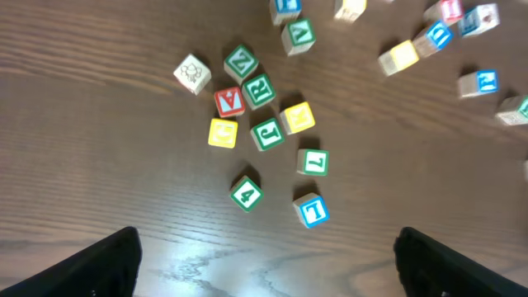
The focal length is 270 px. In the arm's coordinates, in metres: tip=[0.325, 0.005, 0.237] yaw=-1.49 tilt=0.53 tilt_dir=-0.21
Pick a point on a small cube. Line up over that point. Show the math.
Small cube: at (298, 35)
Where the gripper would land: (232, 185)
Gap right in the picture ≈ 0.073 m
Gap up in the picture ≈ 0.179 m
Picture right, in the arm's axes = (cos(yaw), sin(yaw)) = (cos(-1.49), sin(-1.49)) = (0.081, -0.997)
Picture up, in the arm's axes = (-sin(yaw), cos(yaw)) = (0.997, 0.081)
Move = gap right × picture right + gap up × picture up = 0.073 × (0.081, -0.997) + 0.179 × (0.997, 0.081) = (0.184, -0.058) m
Goal = tip + move = (0.325, 0.005) + (0.184, -0.058) = (0.509, -0.053) m
Length of the move = √(0.184² + (-0.058)²) = 0.193 m
Lined up before moving (within 0.02 m)? 0.193 ≥ 0.02, so no
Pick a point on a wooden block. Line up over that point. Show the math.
Wooden block: at (241, 63)
Where the gripper would land: (232, 185)
Gap right in the picture ≈ 0.006 m
Gap up in the picture ≈ 0.142 m
Picture right, in the arm's axes = (cos(yaw), sin(yaw)) = (cos(-1.49), sin(-1.49)) = (0.081, -0.997)
Picture up, in the arm's axes = (-sin(yaw), cos(yaw)) = (0.997, 0.081)
Move = gap right × picture right + gap up × picture up = 0.006 × (0.081, -0.997) + 0.142 × (0.997, 0.081) = (0.142, 0.006) m
Goal = tip + move = (0.325, 0.005) + (0.142, 0.006) = (0.467, 0.011) m
Length of the move = √(0.142² + 0.006²) = 0.142 m
Lined up before moving (within 0.02 m)? 0.142 ≥ 0.02, so no
